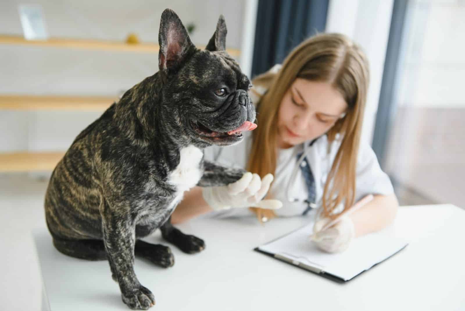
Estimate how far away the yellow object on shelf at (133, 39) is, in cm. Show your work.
Edges: (125, 40), (139, 40)
Physical size ≈ 9.3 cm
Apparent size = 139 − 125 = 14 px
Focal length ≈ 460 px
Distance from the camera = focal length × physical size / apparent size = 460 × 9.3 / 14 = 305.6 cm
